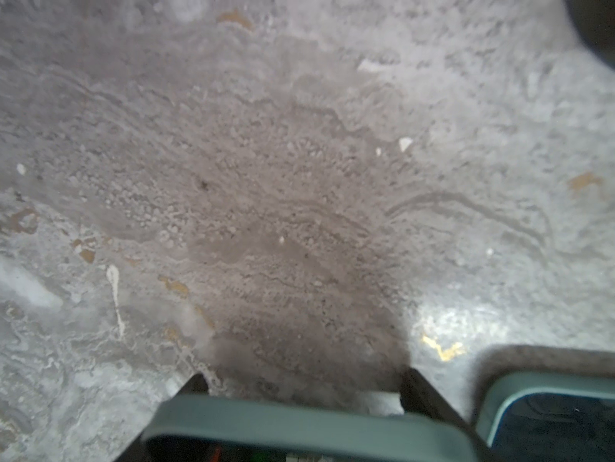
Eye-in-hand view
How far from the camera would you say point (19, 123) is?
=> 8.3 cm.
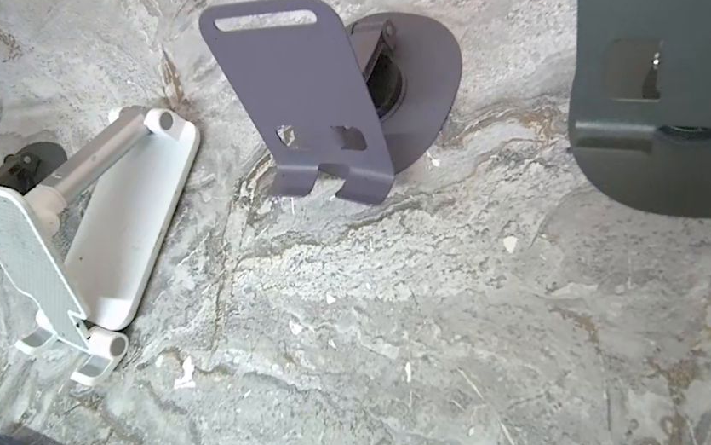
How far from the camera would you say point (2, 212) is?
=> 24.2 cm.
